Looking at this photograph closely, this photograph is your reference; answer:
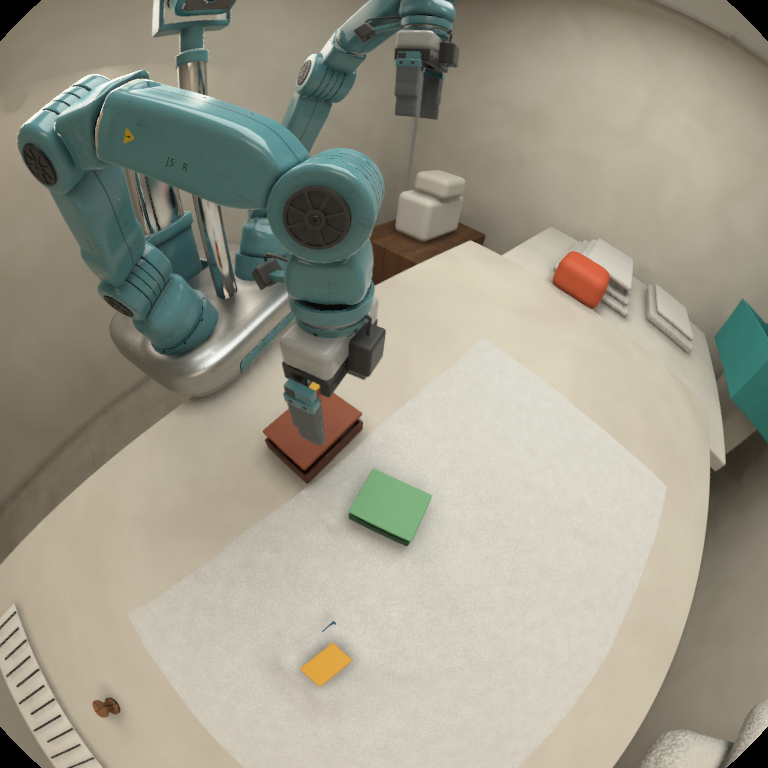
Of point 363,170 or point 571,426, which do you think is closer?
point 363,170

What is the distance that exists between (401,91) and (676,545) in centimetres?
98.2

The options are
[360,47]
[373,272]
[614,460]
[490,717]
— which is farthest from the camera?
[373,272]

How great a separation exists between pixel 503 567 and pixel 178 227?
3.162 feet

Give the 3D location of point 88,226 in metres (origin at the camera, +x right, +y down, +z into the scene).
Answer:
(-0.323, -0.172, 0.196)

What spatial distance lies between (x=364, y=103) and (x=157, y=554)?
2240 mm

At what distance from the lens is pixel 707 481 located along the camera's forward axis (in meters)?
0.505

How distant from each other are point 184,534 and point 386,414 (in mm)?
420

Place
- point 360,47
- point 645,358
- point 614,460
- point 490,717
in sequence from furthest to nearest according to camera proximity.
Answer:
point 645,358, point 614,460, point 360,47, point 490,717

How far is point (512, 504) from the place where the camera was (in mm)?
478

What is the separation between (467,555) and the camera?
421 mm

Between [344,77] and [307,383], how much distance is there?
0.560 meters

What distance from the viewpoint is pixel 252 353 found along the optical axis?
596 mm

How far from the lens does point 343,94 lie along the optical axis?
0.394 meters

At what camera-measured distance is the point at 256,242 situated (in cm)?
62.1

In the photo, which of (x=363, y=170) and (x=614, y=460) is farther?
(x=614, y=460)

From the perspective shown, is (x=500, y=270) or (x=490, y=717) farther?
(x=500, y=270)

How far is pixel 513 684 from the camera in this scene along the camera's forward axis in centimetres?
28.0

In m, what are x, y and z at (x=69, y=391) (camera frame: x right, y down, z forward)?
(-1.632, 0.039, 1.016)

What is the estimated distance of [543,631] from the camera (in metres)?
0.335

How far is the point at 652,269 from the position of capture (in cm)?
125.7

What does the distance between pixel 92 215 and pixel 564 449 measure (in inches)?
32.81

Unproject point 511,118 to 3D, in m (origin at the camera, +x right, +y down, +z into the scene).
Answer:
(0.783, -1.630, 1.295)
